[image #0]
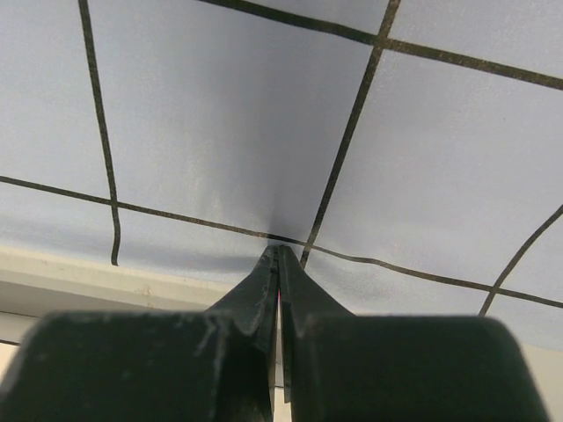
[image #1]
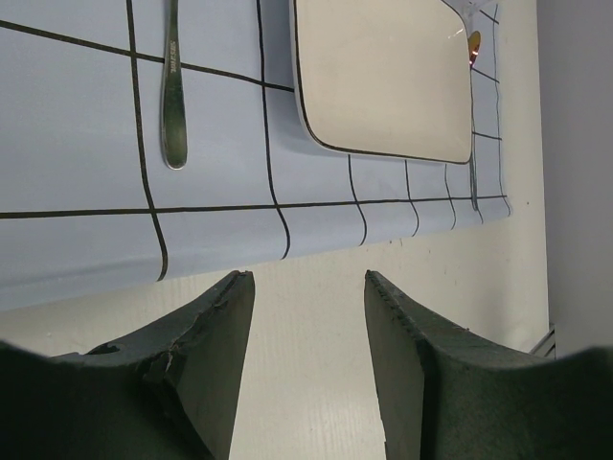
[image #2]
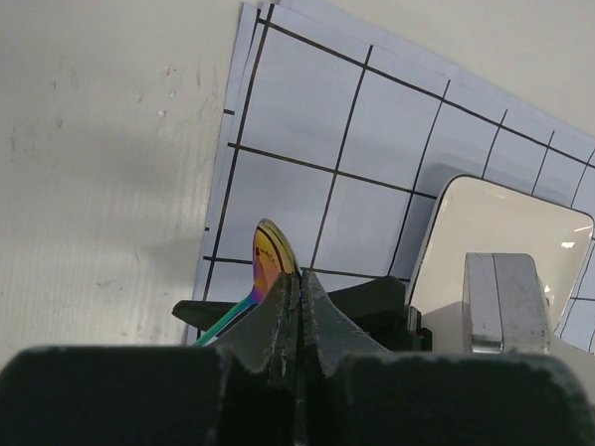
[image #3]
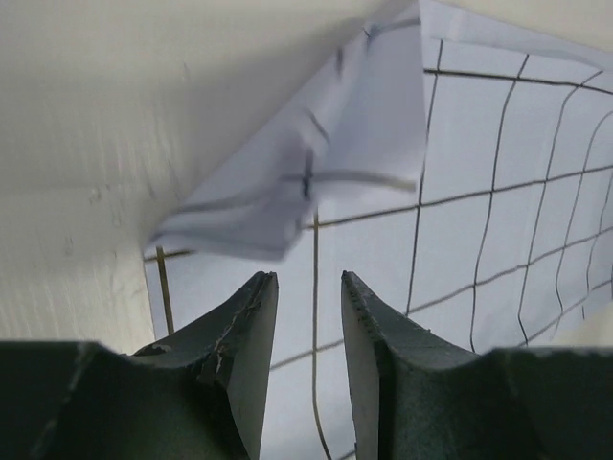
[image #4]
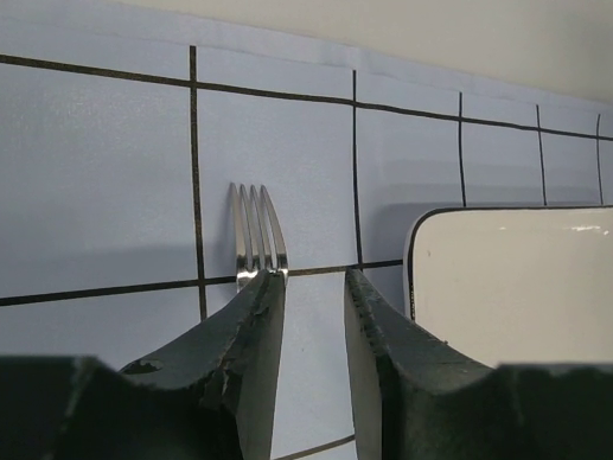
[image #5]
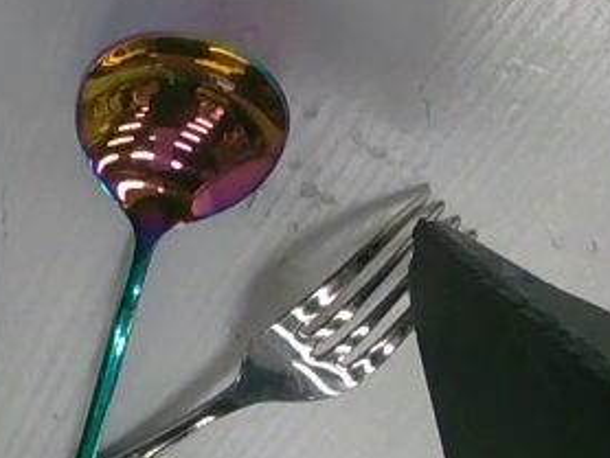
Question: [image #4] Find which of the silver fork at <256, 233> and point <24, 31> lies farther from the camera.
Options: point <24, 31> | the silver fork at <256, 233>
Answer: the silver fork at <256, 233>

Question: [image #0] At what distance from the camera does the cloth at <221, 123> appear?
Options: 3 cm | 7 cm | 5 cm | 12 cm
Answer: 12 cm

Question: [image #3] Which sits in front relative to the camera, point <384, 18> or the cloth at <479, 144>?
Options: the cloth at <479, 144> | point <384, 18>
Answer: point <384, 18>

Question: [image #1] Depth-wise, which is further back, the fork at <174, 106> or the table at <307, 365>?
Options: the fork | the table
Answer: the table

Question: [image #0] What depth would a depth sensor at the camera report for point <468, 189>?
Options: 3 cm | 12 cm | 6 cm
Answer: 12 cm

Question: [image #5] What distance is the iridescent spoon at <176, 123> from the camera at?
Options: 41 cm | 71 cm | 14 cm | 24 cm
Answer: 14 cm

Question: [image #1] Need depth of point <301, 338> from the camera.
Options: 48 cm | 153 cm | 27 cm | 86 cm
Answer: 27 cm

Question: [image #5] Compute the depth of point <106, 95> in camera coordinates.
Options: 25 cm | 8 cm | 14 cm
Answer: 14 cm

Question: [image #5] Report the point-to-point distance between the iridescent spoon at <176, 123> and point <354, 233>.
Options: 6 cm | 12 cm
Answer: 6 cm

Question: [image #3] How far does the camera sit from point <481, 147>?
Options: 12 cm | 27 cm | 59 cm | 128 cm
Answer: 27 cm

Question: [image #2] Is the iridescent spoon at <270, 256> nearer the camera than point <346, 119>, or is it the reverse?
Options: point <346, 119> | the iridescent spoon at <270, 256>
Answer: the iridescent spoon at <270, 256>

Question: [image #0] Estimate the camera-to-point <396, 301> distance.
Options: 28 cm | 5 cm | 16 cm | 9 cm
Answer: 16 cm

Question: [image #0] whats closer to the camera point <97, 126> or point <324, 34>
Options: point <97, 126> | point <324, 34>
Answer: point <324, 34>

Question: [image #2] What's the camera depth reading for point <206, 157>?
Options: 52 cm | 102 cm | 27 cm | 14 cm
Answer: 27 cm

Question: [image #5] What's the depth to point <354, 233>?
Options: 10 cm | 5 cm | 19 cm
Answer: 19 cm

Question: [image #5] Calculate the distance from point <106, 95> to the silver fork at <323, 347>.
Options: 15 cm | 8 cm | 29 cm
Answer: 8 cm

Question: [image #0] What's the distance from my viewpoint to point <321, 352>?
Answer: 3 cm

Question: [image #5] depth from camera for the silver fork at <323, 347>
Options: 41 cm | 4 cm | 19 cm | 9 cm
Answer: 19 cm

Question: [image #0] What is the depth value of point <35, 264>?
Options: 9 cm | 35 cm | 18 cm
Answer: 18 cm

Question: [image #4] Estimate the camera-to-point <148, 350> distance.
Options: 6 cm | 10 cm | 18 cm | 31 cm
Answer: 18 cm

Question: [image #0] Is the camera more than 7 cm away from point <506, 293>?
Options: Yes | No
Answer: Yes

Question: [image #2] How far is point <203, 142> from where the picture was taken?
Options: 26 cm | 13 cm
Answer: 26 cm

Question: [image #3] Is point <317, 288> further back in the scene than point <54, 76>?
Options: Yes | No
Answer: Yes

